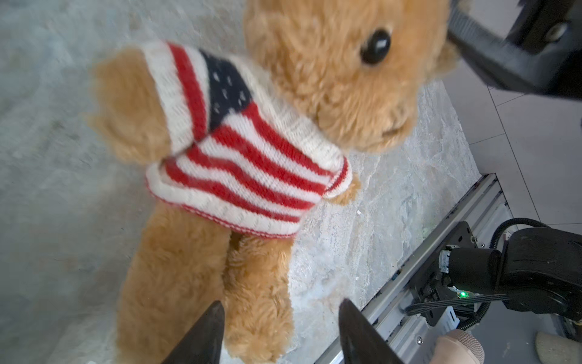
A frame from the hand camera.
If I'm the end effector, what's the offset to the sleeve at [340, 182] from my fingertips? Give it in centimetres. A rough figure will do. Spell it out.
right by five centimetres, up by three centimetres, forward by eight centimetres
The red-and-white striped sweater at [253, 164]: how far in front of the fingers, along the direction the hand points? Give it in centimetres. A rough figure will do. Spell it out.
four centimetres
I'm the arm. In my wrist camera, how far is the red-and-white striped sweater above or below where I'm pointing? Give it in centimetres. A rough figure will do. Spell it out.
up by five centimetres
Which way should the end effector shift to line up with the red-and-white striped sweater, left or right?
left
